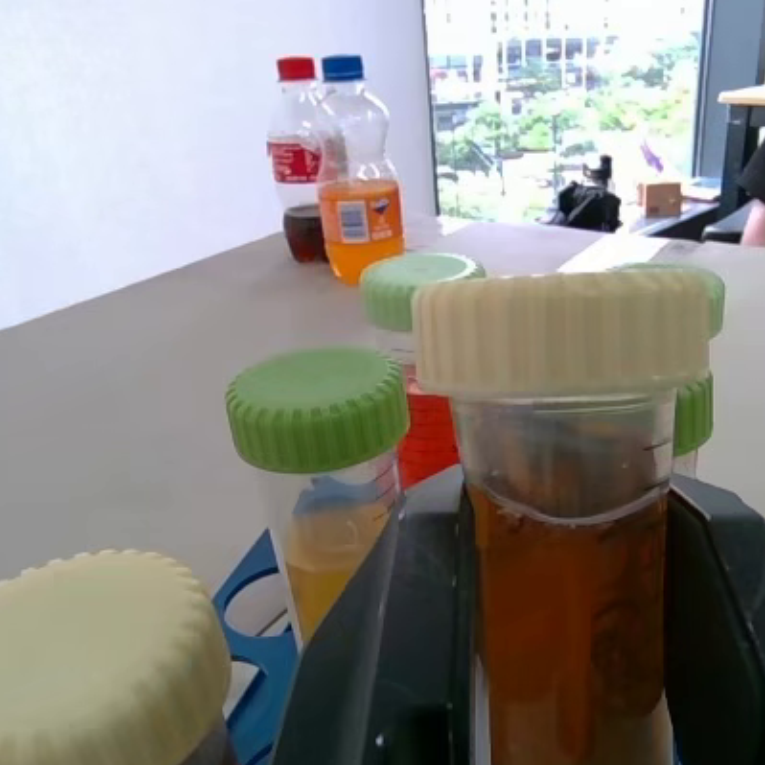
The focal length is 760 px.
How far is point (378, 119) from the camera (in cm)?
59.7
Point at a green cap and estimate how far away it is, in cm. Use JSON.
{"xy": [309, 413], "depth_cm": 14.2}
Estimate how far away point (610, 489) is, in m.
0.081
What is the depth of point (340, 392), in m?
0.149
